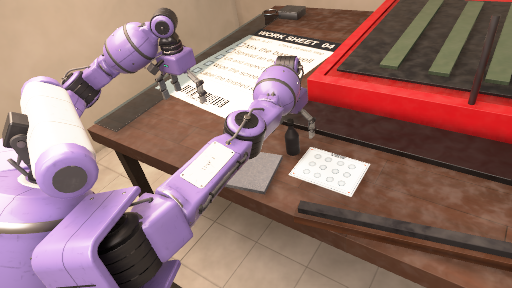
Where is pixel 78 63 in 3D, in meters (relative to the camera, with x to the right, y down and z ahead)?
(-1.251, -0.567, 2.427)

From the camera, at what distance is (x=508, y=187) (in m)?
0.99

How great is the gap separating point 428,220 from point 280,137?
0.58 metres

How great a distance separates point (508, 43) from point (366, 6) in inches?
67.19

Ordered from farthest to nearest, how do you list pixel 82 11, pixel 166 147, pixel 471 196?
1. pixel 82 11
2. pixel 166 147
3. pixel 471 196

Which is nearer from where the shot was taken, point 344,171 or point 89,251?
point 89,251

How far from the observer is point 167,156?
4.381ft

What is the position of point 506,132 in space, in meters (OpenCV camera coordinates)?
(0.796, -0.037, 1.095)

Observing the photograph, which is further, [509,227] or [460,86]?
[460,86]

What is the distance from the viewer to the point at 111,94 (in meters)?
2.70

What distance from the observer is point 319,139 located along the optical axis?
4.194 feet

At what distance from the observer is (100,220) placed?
1.645 feet

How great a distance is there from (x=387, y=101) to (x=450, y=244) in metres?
0.59

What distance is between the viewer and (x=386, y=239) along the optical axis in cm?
89.4

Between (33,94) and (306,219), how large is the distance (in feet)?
2.34

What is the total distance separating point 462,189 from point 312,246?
0.94 meters

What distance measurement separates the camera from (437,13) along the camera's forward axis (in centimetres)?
169.5

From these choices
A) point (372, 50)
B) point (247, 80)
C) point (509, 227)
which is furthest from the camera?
point (247, 80)

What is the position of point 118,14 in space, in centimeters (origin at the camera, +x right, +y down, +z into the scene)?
(-102.9, -96.9, 257.8)

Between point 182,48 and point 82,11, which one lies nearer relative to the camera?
point 182,48

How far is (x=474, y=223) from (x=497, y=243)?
0.374 feet

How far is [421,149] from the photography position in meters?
1.13

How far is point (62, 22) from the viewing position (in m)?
2.27
